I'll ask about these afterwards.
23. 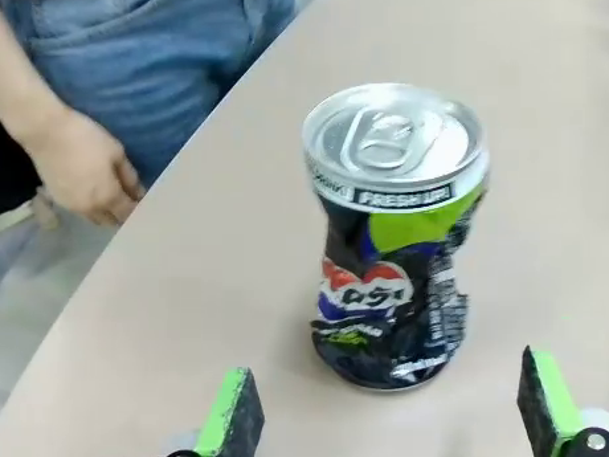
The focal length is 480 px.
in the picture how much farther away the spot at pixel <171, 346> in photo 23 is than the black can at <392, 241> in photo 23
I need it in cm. 10.3 centimetres.
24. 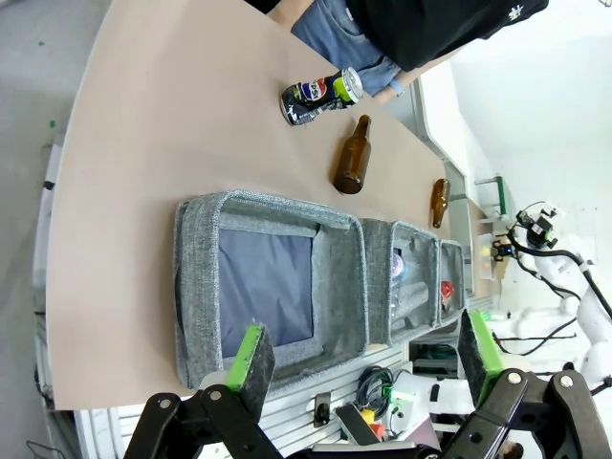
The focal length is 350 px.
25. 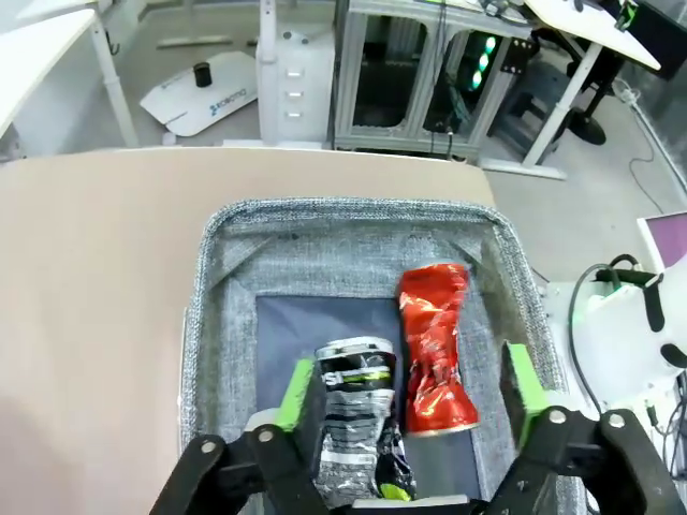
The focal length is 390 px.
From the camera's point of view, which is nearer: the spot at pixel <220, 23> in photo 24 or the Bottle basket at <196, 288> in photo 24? The Bottle basket at <196, 288> in photo 24.
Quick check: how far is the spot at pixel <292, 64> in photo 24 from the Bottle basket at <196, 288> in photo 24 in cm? 45.1 centimetres.
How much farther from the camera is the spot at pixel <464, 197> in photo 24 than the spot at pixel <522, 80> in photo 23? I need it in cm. 152.0 centimetres.
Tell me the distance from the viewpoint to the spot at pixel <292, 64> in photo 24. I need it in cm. 58.1 centimetres.
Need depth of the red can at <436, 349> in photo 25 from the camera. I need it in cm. 24.7 centimetres.
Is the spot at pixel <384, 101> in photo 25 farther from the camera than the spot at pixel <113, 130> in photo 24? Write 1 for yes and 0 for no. 1
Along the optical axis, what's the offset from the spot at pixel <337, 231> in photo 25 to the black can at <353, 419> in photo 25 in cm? -6.4 centimetres.
